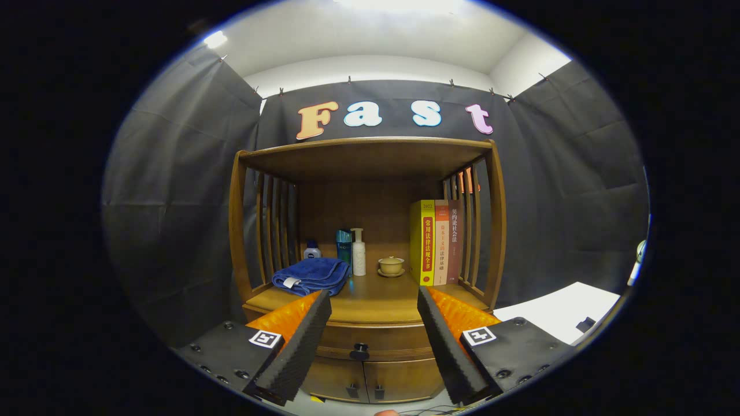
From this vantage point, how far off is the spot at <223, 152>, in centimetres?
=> Maybe 74.2 cm.
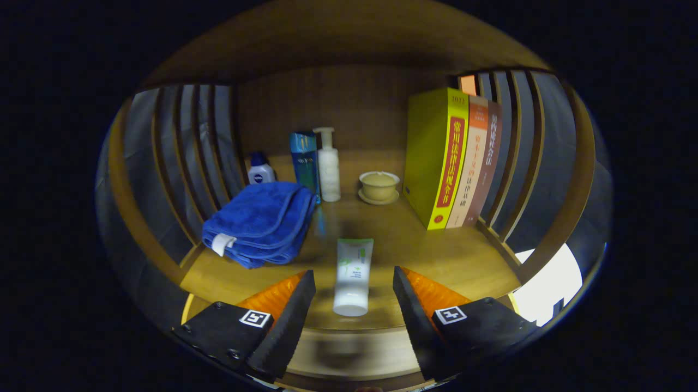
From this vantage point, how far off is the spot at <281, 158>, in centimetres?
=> Maybe 40.8 cm.
